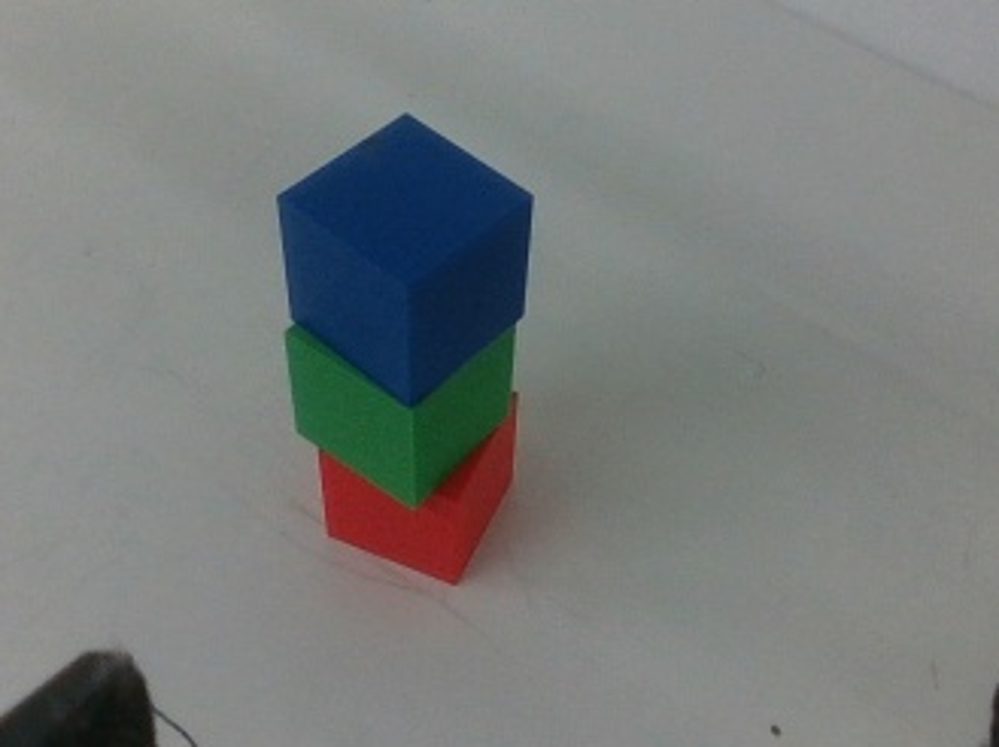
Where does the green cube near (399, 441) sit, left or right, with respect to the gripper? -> left
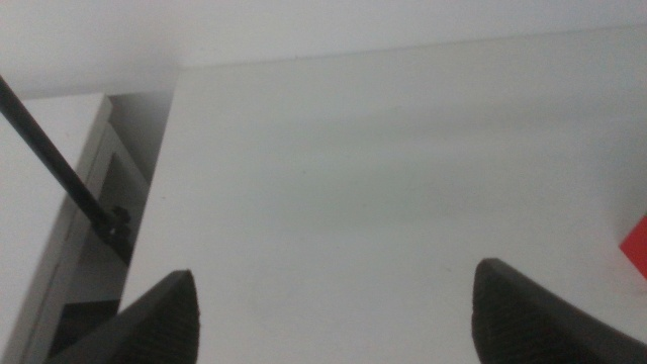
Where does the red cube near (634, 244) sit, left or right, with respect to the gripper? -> right
